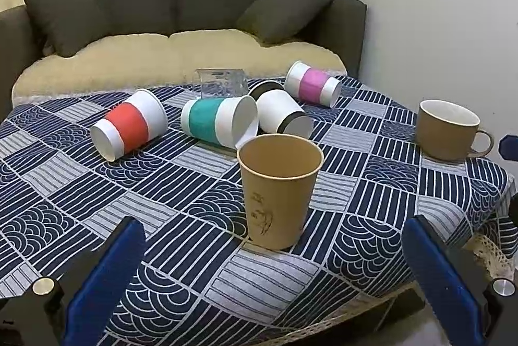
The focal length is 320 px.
Would pushing the pink cup @ column 313, row 85 toward the brown mug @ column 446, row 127 send it rightward in this image? Answer: yes
Which one, the pink cup @ column 313, row 85 or the brown mug, is not the rightmost of the two? Answer: the pink cup
